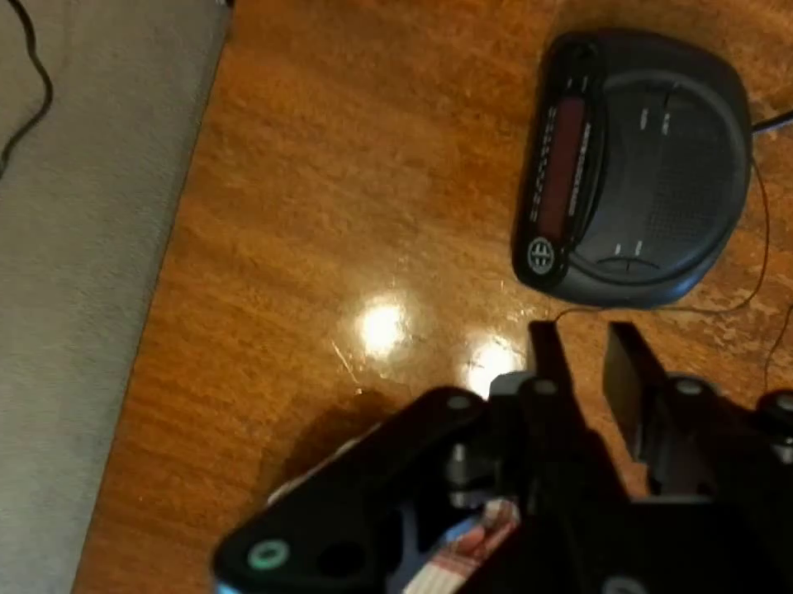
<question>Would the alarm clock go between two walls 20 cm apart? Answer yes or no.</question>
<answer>Yes</answer>
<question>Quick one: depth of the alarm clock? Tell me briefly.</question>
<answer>That's 29.0 cm.</answer>
